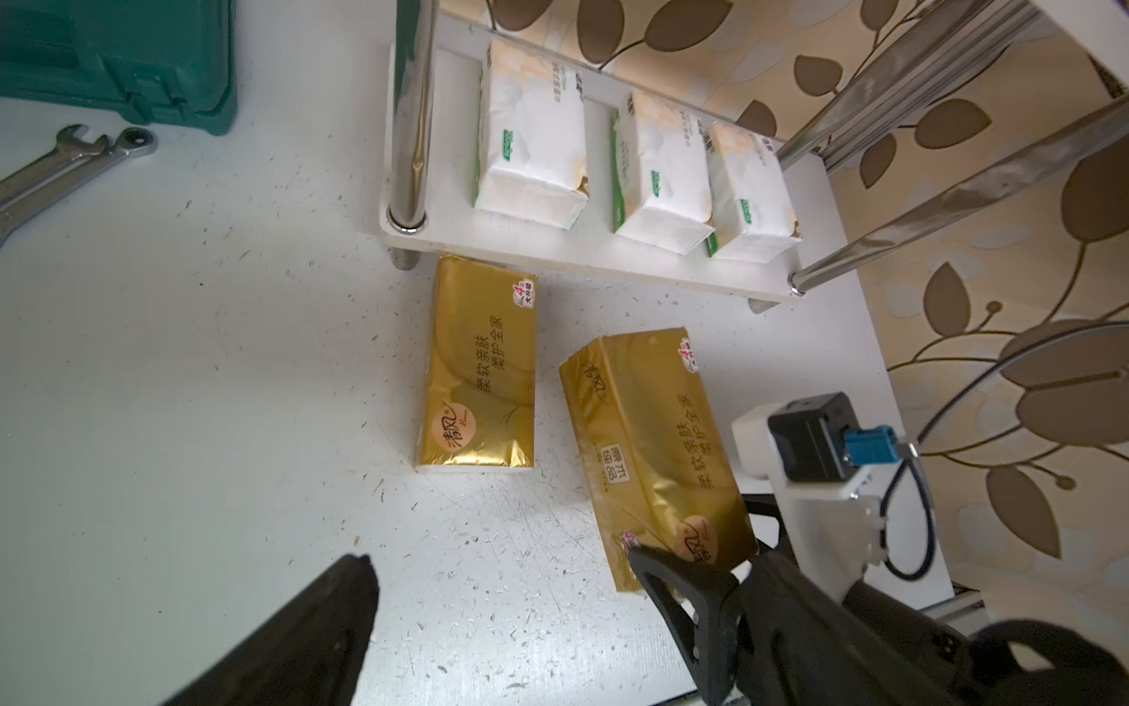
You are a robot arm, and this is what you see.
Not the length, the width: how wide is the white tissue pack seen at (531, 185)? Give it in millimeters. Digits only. 89
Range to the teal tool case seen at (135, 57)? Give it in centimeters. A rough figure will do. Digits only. 28
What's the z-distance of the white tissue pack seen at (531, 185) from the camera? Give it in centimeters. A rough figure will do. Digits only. 32
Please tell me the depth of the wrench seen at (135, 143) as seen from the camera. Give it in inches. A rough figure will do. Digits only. 12
